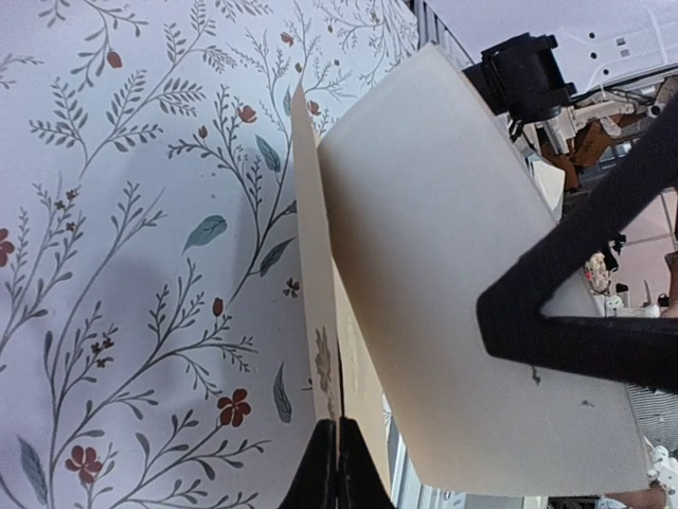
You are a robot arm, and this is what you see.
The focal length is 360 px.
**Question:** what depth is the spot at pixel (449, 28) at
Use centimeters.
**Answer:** Around 49.3 centimeters.

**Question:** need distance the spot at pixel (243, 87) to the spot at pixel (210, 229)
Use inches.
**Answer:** Best guess: 3.5 inches.

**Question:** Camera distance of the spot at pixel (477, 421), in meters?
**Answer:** I'd estimate 0.092 meters.

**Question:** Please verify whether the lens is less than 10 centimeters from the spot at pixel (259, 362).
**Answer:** nope

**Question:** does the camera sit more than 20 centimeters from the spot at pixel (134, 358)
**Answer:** nope

